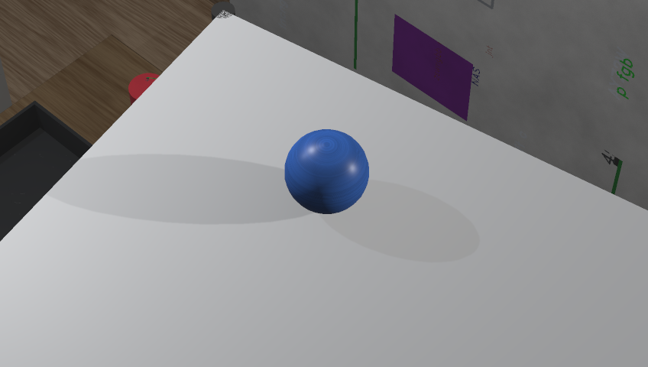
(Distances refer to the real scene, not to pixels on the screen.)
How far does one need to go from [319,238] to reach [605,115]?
682 millimetres

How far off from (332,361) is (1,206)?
794 millimetres

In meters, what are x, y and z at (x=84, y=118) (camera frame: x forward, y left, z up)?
(1.460, 0.235, 0.064)

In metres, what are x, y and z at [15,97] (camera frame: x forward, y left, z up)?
(2.491, 0.515, 0.144)

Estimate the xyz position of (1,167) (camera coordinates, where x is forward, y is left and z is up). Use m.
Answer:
(1.419, 0.307, 0.016)

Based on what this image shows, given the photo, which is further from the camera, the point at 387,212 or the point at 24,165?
the point at 24,165

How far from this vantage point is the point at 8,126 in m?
1.411

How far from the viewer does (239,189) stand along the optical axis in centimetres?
71.7

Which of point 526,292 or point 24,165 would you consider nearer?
point 526,292

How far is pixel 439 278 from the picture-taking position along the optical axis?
0.685 m

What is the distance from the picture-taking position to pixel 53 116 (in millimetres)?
1413

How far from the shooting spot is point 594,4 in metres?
1.250

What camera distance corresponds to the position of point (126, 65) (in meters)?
1.504

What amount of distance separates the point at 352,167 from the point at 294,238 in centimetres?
4.6

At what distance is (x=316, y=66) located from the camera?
0.767 meters

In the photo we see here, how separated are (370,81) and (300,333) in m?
0.156

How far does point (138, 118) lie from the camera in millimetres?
746

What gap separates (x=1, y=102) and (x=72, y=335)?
1253 millimetres

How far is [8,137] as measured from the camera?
1.420m
